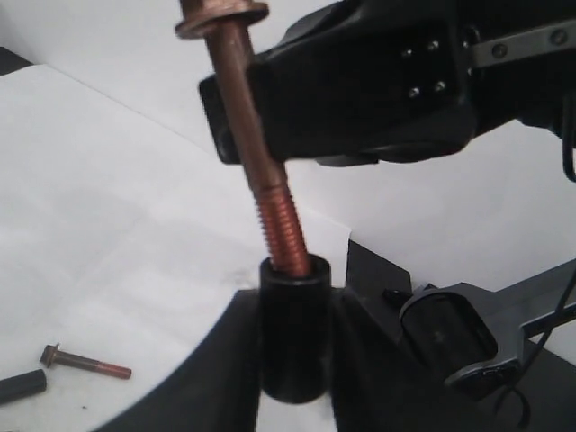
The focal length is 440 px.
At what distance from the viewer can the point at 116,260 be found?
476 millimetres

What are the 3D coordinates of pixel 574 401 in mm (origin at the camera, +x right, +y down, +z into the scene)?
(408, 293, 638)

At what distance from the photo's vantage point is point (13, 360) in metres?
0.352

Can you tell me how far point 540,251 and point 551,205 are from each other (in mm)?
74

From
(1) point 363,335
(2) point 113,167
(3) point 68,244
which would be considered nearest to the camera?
(1) point 363,335

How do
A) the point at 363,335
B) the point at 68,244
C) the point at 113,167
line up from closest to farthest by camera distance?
the point at 363,335
the point at 68,244
the point at 113,167

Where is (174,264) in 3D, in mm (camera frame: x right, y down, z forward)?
(-131, 77, 510)

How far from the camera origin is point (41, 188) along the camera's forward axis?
508 millimetres

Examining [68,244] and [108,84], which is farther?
[108,84]

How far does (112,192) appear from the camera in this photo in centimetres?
55.5

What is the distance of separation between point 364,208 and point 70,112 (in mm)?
450

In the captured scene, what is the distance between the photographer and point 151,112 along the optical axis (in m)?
0.673

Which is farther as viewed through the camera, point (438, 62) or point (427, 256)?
point (427, 256)

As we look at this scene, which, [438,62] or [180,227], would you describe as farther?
[180,227]

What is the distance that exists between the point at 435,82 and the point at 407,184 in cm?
53.5

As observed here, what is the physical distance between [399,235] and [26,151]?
512 millimetres

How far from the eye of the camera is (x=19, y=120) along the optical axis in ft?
1.905

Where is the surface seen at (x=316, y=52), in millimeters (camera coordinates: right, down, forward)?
(6, -34, 104)

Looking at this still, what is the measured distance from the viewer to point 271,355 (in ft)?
0.347

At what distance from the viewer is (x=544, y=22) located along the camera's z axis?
118 millimetres

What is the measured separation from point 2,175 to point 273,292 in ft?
1.657

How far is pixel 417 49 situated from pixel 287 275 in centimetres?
6.1

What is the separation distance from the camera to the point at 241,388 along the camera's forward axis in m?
0.082
